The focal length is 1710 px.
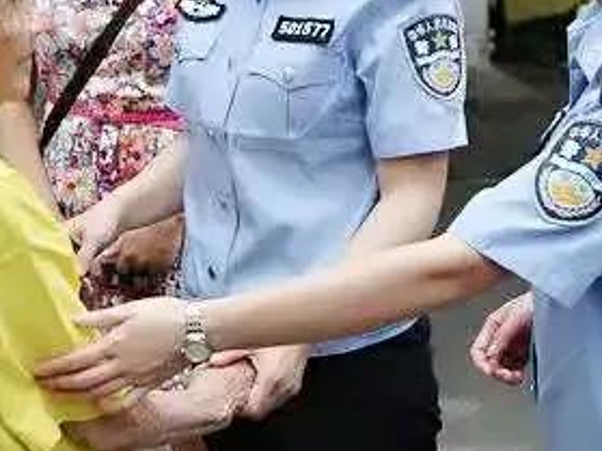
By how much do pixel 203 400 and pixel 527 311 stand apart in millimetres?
421

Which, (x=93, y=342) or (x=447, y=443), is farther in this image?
(x=447, y=443)

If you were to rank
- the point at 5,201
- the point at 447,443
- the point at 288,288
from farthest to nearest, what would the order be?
the point at 447,443, the point at 288,288, the point at 5,201

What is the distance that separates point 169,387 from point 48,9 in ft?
2.90

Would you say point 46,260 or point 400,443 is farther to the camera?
point 400,443

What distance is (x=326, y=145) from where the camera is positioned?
7.10 feet

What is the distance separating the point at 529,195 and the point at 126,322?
418 mm

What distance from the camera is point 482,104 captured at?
7011 millimetres

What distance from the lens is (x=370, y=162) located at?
218cm

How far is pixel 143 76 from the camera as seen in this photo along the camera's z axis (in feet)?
8.64

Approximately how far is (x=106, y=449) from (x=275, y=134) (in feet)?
1.90

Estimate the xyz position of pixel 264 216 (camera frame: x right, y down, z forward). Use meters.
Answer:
(-0.05, -0.01, 2.19)

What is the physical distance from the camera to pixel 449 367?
14.6 feet

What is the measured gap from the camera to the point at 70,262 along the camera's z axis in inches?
62.4

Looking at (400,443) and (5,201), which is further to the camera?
(400,443)

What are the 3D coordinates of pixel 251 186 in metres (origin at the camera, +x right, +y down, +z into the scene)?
(-0.06, -0.05, 2.19)

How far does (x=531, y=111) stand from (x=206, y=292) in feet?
15.4

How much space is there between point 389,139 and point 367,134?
0.16ft

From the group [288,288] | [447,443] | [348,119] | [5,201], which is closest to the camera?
[5,201]

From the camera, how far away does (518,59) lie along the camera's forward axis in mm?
7682

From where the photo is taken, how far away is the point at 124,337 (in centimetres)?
169

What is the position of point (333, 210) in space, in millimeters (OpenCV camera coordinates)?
(41, -19, 2185)

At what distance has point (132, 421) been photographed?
1723 millimetres
